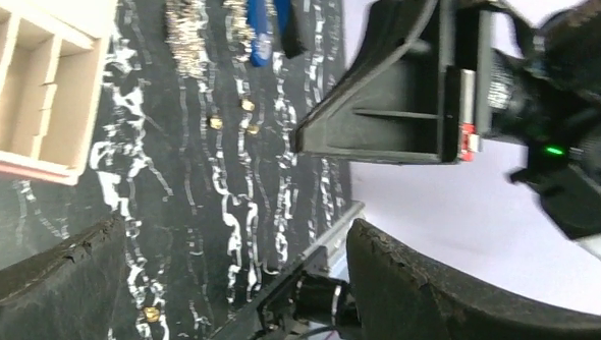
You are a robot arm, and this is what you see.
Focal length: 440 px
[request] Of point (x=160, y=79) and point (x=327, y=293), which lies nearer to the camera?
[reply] Point (x=160, y=79)
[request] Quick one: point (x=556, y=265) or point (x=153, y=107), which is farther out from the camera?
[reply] Point (x=556, y=265)
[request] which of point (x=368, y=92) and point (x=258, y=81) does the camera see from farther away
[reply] Point (x=258, y=81)
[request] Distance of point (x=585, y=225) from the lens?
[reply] About 32.5 centimetres
